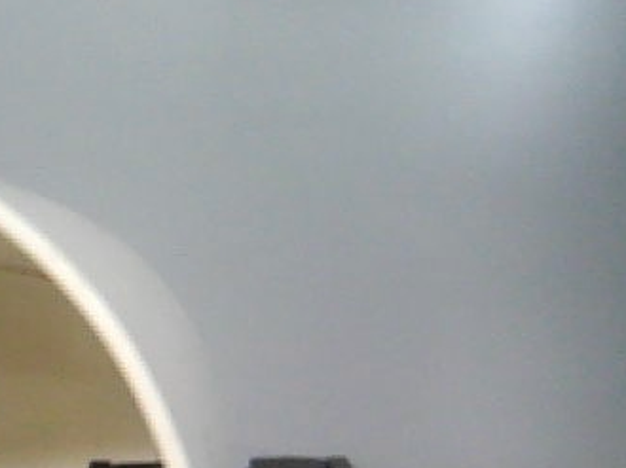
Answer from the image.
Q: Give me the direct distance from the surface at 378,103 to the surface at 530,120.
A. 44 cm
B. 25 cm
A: B.
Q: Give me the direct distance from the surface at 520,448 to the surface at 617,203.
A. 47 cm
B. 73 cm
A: A.
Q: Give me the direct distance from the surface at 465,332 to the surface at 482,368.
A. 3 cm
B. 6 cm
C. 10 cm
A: B.
